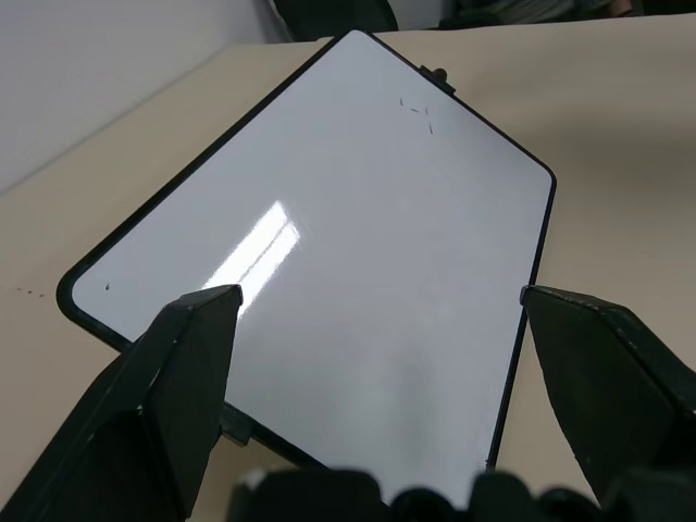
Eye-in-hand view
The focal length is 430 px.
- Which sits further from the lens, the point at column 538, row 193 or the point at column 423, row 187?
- The point at column 538, row 193.
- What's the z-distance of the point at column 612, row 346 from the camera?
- 0.071 m.
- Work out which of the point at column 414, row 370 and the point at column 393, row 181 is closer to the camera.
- The point at column 414, row 370.
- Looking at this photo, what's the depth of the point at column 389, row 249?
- 0.231 m.
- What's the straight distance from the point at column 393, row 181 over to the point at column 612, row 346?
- 0.196 m.
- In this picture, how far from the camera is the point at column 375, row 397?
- 0.189 m.
